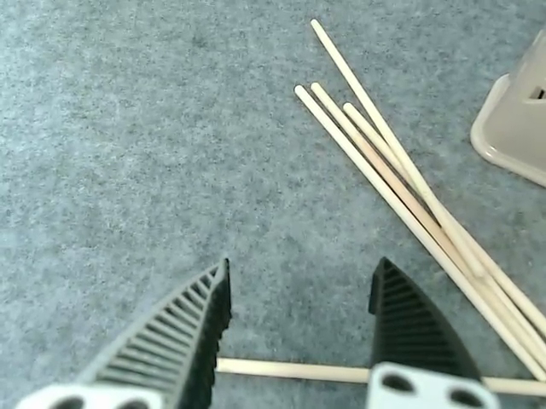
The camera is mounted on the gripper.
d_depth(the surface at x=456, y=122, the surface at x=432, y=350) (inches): 5.6
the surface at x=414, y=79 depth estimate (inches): 9.6
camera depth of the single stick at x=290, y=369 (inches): 6.8
